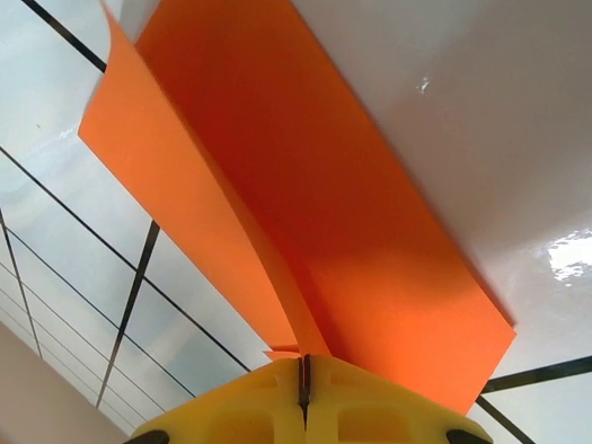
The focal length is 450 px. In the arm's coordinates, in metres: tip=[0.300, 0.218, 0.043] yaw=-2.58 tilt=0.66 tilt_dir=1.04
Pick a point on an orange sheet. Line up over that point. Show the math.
Orange sheet: pixel (258, 162)
Spot straight below the gripper: (364, 296)
Gap right in the picture ≈ -0.030 m
Gap up in the picture ≈ 0.028 m
Picture right, in the arm's axes = (cos(yaw), sin(yaw)) = (cos(-2.58), sin(-2.58)) = (-0.846, -0.533)
Picture up, in the arm's axes = (-sin(yaw), cos(yaw)) = (0.533, -0.846)
Move = gap right × picture right + gap up × picture up = -0.030 × (-0.846, -0.533) + 0.028 × (0.533, -0.846) = (0.040, -0.008) m
Goal = tip + move = (0.300, 0.218) + (0.040, -0.008) = (0.340, 0.210) m
Length of the move = √(0.040² + (-0.008)²) = 0.041 m
Lined up to begin with (within 0.02 m)? 0.041 ≥ 0.02, so no
